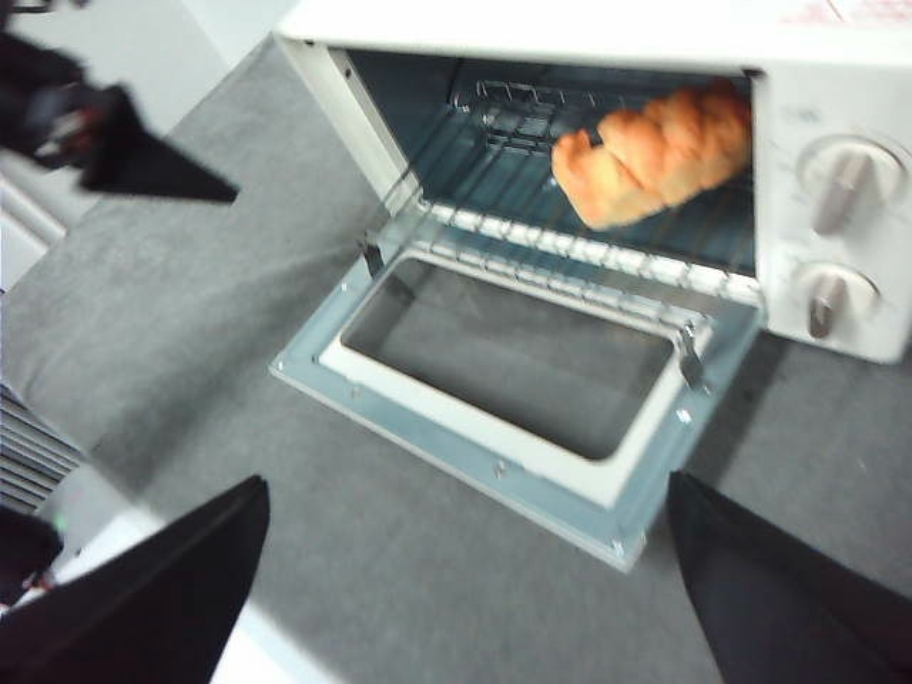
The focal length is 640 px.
50 cm forward along the gripper axis — would that still leave it short of the oven?
[1] No
[2] Yes
[1] No
depth from camera for the bread located at (x=679, y=148)
[1] 33.4 cm
[2] 108.0 cm
[3] 49.4 cm
[4] 73.0 cm
[1] 33.4 cm
The bread located at (x=679, y=148) is the target. How far do I shift sideways and vertically to align?
[1] left by 10.9 cm, down by 4.4 cm
[2] right by 10.9 cm, up by 4.4 cm
[3] right by 10.9 cm, down by 4.4 cm
[4] left by 10.9 cm, up by 4.4 cm
[2] right by 10.9 cm, up by 4.4 cm
Do you need to move left to be aligned with the oven?
[1] No
[2] Yes
[1] No
